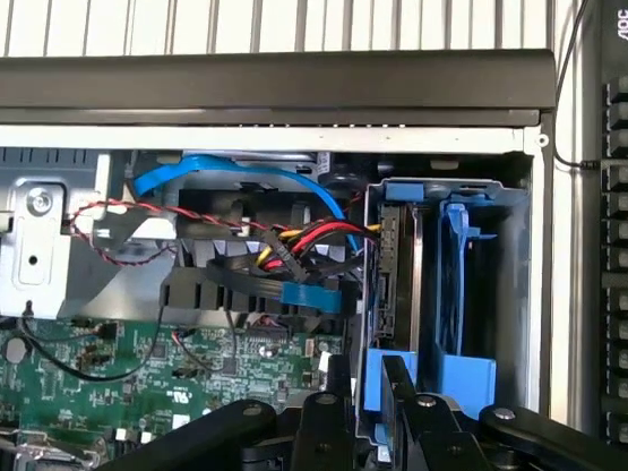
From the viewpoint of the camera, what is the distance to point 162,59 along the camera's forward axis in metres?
0.211

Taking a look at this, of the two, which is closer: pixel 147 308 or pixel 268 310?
pixel 268 310

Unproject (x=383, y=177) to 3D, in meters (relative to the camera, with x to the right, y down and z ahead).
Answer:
(0.033, -0.028, 0.212)

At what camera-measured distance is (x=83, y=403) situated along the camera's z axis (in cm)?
36.4

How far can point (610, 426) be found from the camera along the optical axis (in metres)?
0.287

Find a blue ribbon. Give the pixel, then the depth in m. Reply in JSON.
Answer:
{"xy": [203, 164], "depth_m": 0.207}

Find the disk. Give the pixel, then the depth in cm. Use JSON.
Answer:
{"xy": [395, 272], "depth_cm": 19.7}

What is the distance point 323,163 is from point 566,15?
11.11 inches

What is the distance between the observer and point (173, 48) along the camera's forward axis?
40.6cm

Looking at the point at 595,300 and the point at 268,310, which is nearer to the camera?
the point at 268,310

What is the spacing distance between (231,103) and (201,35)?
0.246 m

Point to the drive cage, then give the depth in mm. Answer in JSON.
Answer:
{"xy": [519, 288], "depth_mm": 203}

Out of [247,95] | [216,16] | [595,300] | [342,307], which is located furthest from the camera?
[216,16]

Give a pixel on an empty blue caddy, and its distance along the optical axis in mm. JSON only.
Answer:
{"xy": [459, 276], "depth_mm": 215}

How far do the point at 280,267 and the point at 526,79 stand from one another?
125 mm

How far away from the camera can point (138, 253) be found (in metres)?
0.305

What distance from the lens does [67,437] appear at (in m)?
0.363

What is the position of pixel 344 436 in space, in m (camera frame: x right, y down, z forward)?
(0.006, 0.041, 0.088)

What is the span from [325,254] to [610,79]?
0.252 m

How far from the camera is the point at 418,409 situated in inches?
4.10

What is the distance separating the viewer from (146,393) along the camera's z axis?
1.164ft
